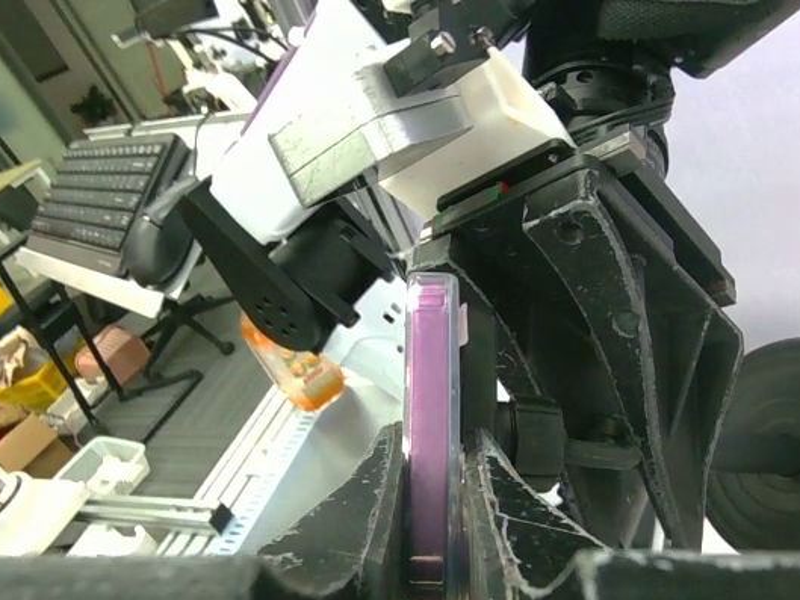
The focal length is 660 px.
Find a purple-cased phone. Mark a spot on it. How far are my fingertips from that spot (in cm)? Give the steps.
Where the fingertips would meet: pixel (437, 438), depth ≈ 15.0 cm
Purple-cased phone: pixel (431, 346), depth ≈ 12.9 cm
Forward = object depth - fingertip depth = 12.9 - 15.0 = -2.1 cm
Right of the fingertips ≈ -0.1 cm
Down from the fingertips ≈ -2.0 cm
Distance = sqrt(forward^2 + right^2 + down^2) = sqrt((-2.1)^2 + (-0.1)^2 + (-2.0)^2) = 2.9 cm
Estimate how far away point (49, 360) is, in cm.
277.7
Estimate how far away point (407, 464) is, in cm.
11.9
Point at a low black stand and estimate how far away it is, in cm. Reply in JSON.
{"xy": [156, 381], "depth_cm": 282.3}
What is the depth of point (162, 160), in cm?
61.1
